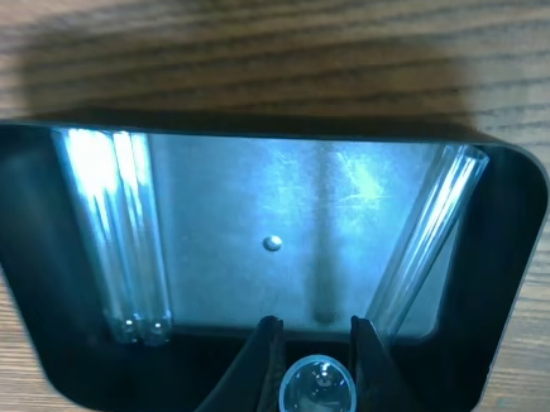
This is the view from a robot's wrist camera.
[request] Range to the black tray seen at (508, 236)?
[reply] The black tray seen at (508, 236) is at a depth of 5.4 in.
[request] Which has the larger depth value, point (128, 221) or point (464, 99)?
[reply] Comparing how far point (128, 221) and point (464, 99) are from the camera, the farther is point (128, 221).
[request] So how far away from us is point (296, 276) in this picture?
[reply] The distance from the camera to point (296, 276) is 7.5 in.
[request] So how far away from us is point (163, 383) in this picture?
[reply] From the viewpoint of this photo, point (163, 383) is 7.6 in away.
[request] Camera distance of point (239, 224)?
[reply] Looking through the camera, point (239, 224) is about 7.1 in away.
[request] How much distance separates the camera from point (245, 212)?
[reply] The scene depth at point (245, 212) is 7.0 in.
